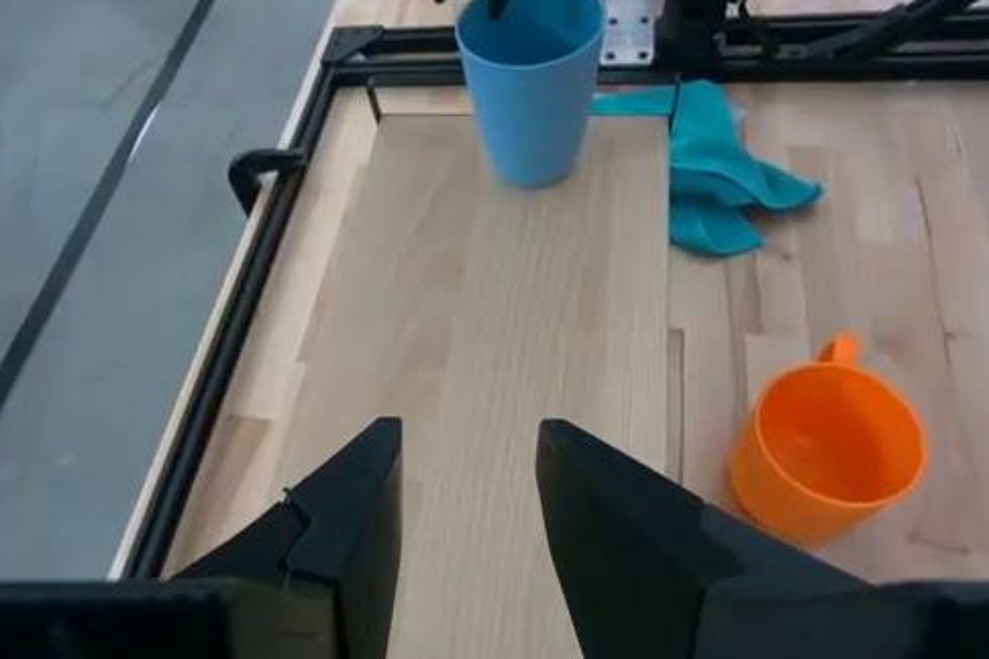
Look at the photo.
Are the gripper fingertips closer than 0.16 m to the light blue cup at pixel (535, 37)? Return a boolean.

false

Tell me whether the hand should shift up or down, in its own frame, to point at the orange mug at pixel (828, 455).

down

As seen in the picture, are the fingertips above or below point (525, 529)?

above

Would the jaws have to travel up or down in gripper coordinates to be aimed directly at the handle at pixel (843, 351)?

down

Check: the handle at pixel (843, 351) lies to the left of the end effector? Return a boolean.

false

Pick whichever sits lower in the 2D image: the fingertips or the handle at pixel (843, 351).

the fingertips

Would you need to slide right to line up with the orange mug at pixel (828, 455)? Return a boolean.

true

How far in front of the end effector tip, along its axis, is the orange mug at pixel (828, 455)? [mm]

around 274 mm

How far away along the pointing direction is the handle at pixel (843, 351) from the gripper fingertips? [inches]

around 10.8 in

